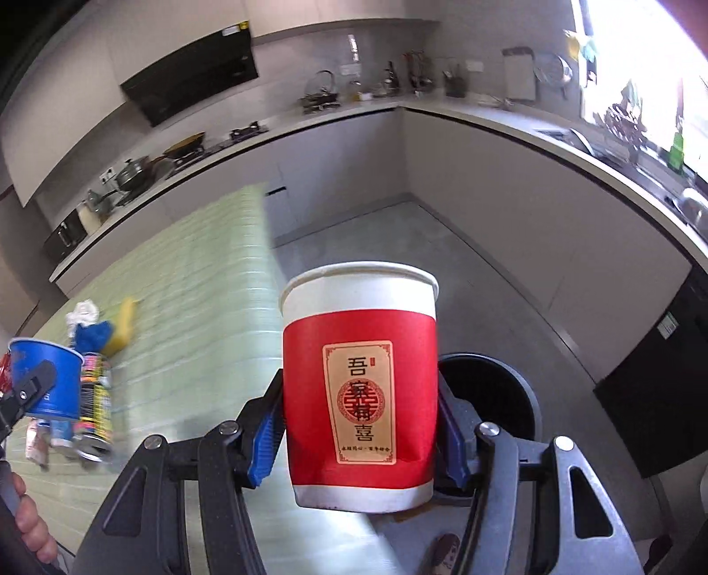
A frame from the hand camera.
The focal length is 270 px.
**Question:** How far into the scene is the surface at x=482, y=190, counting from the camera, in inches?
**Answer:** 45.5 inches

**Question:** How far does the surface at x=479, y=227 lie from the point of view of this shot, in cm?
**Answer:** 133.3 centimeters

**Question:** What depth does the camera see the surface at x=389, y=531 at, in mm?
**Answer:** 703 millimeters

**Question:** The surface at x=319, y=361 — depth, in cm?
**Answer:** 8.3 centimeters

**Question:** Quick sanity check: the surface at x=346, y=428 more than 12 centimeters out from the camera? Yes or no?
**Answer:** No

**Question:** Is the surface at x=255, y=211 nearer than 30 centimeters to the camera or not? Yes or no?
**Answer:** No

